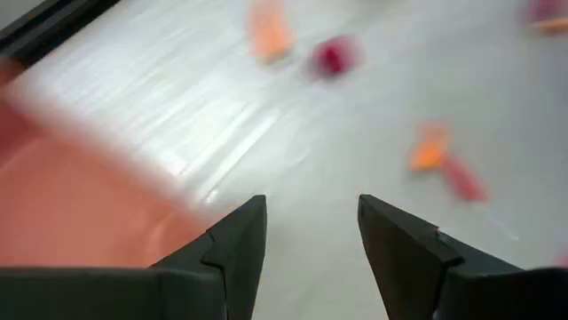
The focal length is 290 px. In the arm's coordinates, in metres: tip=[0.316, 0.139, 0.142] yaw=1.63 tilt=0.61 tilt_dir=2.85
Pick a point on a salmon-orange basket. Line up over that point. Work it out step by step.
Salmon-orange basket: at (72, 200)
Spot straight below the gripper: (259, 221)
Error right in the picture ≈ -0.143 m
Error up in the picture ≈ 0.015 m
Picture right, in the arm's axes = (cos(yaw), sin(yaw)) = (cos(1.63), sin(1.63)) = (-0.059, 0.998)
Picture up, in the arm's axes = (-sin(yaw), cos(yaw)) = (-0.998, -0.059)
Move = error right * picture right + error up * picture up = -0.143 * (-0.059, 0.998) + 0.015 * (-0.998, -0.059) = (-0.007, -0.144) m
Goal = tip + move = (0.316, 0.139) + (-0.007, -0.144) = (0.309, -0.005) m
Distance to move = sqrt((-0.007)^2 + (-0.144)^2) = 0.144 m
Lined up to begin with (within 0.02 m)? 0.144 >= 0.02, so no
